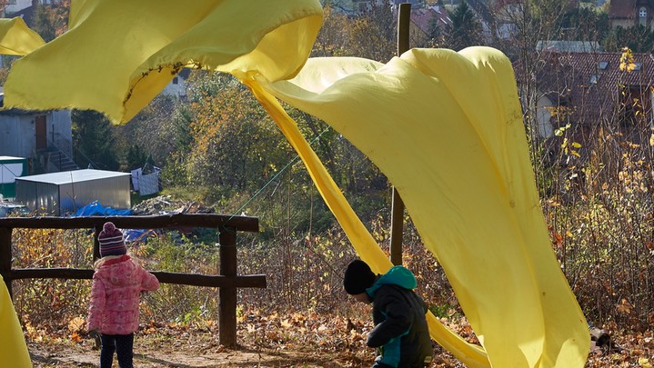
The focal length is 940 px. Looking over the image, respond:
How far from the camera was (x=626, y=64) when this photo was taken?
12940mm

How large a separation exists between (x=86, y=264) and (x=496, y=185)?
9274mm

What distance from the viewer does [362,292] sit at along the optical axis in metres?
6.13

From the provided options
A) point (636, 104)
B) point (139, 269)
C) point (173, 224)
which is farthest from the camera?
point (636, 104)

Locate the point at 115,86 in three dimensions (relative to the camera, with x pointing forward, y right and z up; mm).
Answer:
(5362, -1222, 561)

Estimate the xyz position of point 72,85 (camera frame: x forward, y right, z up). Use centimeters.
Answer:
(521, -143, 55)

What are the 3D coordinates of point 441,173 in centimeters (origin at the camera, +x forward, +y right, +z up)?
(576, 69, 7)

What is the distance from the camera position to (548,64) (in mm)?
24361

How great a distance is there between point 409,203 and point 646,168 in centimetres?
684

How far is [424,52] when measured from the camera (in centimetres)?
622

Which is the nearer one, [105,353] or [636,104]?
[105,353]

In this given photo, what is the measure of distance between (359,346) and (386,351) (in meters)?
3.00

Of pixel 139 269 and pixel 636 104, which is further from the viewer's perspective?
pixel 636 104

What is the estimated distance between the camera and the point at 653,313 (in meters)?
10.3

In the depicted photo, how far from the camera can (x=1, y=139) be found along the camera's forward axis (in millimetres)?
47594

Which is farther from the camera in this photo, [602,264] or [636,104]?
[636,104]

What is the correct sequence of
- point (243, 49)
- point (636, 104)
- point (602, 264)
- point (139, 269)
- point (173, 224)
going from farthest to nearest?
point (636, 104)
point (602, 264)
point (173, 224)
point (139, 269)
point (243, 49)

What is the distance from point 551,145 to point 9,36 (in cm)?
906

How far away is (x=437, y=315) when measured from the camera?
35.6 feet

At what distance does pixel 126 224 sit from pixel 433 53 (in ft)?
13.3

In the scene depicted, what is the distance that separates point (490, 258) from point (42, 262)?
925 centimetres

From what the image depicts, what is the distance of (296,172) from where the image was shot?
105ft

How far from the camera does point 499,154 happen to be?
6.04 meters
